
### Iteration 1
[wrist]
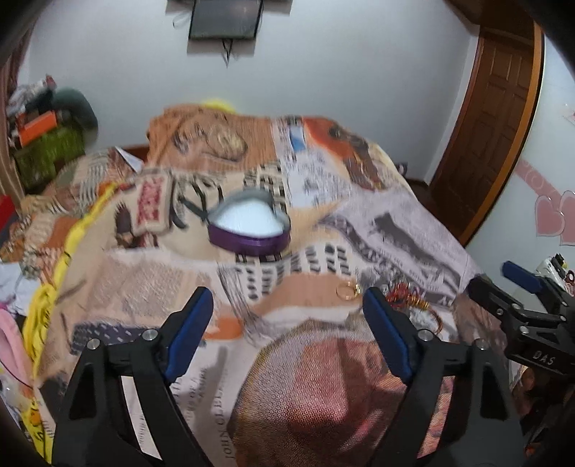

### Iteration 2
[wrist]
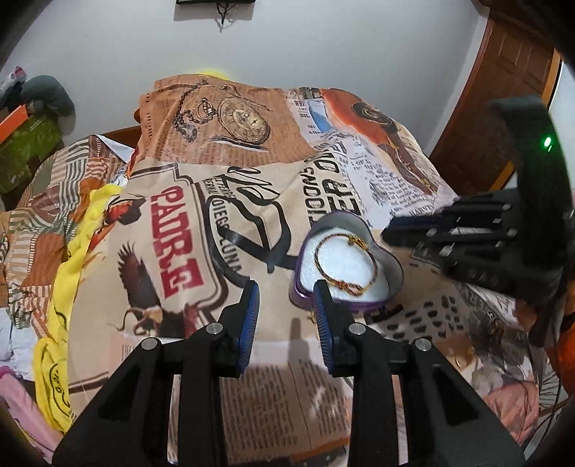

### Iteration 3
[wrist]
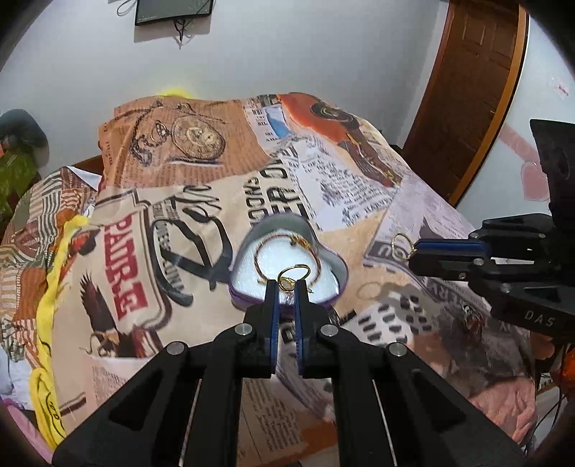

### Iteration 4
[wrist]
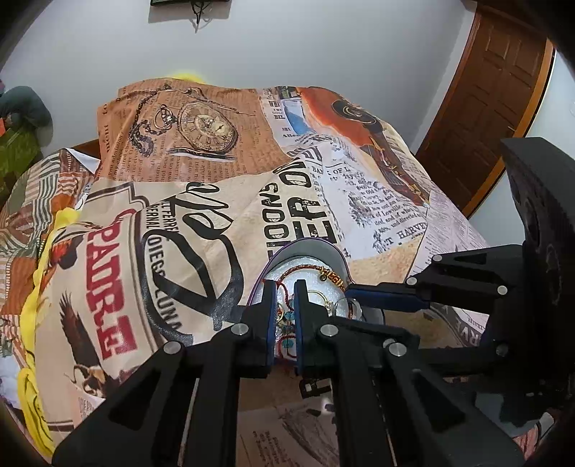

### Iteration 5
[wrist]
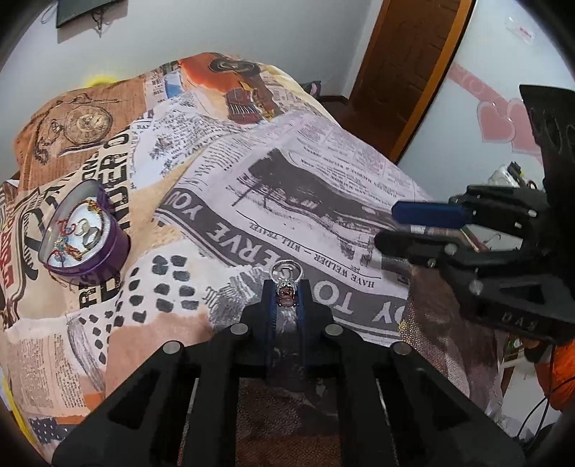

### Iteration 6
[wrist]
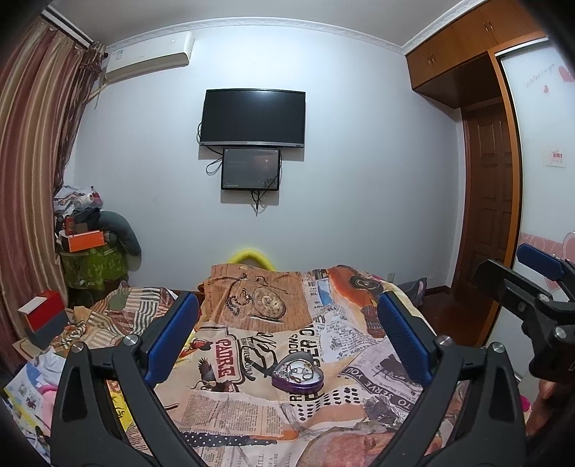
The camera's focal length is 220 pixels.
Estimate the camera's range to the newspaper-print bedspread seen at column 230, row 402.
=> Looks like 29.9 cm.
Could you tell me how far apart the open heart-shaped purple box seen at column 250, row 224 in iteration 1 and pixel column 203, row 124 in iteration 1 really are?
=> Best guess: 43.5 cm.
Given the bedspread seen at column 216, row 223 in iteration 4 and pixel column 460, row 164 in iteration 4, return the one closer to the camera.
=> Closer: the bedspread seen at column 216, row 223 in iteration 4
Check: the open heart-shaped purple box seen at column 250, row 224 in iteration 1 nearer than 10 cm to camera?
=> no
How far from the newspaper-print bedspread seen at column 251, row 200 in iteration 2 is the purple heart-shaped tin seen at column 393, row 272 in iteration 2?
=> Close to 16.6 cm.
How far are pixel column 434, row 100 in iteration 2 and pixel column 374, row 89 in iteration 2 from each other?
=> I'd say 71.6 cm.
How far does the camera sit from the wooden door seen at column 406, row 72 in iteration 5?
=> Close to 122.9 cm.
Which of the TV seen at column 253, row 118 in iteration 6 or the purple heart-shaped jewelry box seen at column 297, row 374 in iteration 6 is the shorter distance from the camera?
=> Should be the purple heart-shaped jewelry box.
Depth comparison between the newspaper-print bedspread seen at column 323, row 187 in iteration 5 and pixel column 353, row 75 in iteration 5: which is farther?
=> It would be pixel column 353, row 75 in iteration 5.
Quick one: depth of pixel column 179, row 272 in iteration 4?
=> The depth is 15.2 cm.
